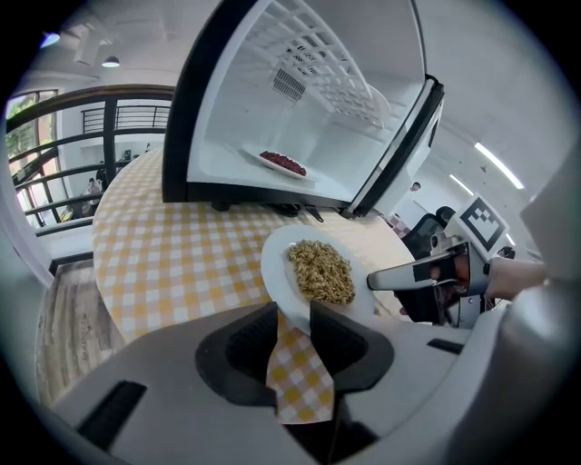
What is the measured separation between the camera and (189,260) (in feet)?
0.37

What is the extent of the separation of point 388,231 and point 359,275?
54.5cm

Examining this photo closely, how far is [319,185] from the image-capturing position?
11.43 inches

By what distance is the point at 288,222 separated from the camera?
239 mm

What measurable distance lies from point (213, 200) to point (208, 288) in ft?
0.29

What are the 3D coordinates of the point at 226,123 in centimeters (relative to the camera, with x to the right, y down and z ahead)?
(-13.8, -23.3, 22.6)

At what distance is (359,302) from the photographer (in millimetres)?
135

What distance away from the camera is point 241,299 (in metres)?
0.11

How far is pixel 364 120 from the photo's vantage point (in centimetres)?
28.2

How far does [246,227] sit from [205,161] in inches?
3.80

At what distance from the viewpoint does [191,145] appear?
0.08 m

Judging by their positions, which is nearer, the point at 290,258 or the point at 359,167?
the point at 290,258

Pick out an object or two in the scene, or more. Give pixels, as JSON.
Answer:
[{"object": "white wire shelf", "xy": [318, 54]}]

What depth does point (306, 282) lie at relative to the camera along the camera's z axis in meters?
0.13

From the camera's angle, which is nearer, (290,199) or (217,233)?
(217,233)

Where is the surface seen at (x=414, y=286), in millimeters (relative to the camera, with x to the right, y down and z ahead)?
(137, 59, 118)

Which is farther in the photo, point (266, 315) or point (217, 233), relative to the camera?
point (217, 233)

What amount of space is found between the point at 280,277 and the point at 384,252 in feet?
1.11
